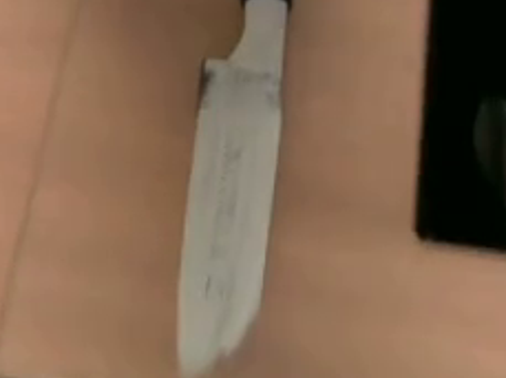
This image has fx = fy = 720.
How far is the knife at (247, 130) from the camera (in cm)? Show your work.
Real size ≈ 4.5 cm
Edges: (197, 125), (278, 134)
Size in the image = sqrt((278 - 197)^2 + (134 - 125)^2) = 81 px
Depth = focal length * real size / size in the image = 720 * 4.5 / 81 = 40.0 cm
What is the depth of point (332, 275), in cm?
36.9
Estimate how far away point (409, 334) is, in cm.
35.7
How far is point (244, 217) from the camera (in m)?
0.369
